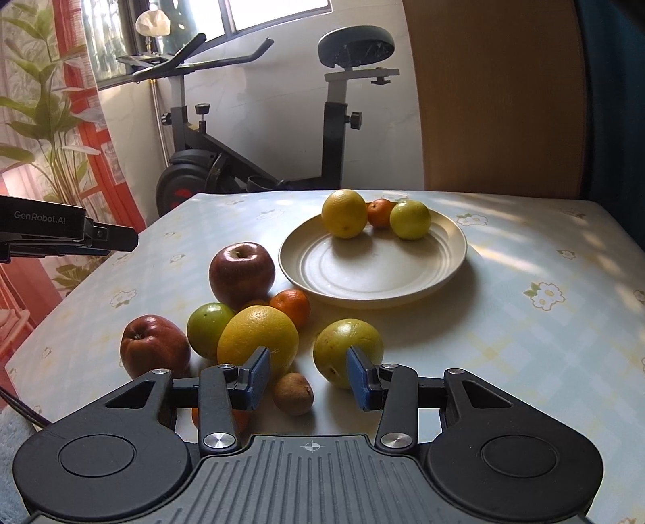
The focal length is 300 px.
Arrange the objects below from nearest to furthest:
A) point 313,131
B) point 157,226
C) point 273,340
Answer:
point 273,340 → point 157,226 → point 313,131

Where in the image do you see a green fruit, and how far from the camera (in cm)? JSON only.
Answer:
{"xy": [209, 329], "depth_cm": 22.4}

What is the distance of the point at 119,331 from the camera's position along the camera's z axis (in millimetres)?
299

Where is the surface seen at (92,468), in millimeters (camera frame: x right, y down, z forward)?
(-44, 37, 38)

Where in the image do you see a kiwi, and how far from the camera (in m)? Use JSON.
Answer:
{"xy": [293, 393], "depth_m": 0.180}

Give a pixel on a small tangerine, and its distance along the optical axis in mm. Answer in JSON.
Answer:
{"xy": [379, 212], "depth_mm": 347}

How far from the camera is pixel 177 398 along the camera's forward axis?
0.082 meters

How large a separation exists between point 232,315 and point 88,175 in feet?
2.650

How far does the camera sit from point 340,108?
0.736 m

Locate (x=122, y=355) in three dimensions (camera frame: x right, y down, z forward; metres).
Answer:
(-0.155, 0.059, 0.201)

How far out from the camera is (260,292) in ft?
0.896

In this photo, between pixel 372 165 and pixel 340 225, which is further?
pixel 372 165

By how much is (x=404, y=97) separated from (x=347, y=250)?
0.878 meters

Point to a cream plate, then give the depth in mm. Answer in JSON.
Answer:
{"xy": [375, 274], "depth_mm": 294}

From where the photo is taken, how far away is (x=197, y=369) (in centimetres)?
23.8

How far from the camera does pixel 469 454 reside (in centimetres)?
4.8

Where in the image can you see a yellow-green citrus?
(347, 351)

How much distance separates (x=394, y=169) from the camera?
3.512ft

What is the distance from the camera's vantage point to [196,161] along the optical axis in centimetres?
96.9

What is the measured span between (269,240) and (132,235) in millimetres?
230

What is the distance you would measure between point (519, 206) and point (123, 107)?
4.876ft

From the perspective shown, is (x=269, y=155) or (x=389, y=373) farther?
(x=269, y=155)

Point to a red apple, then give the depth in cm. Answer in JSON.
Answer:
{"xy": [241, 274], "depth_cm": 26.0}
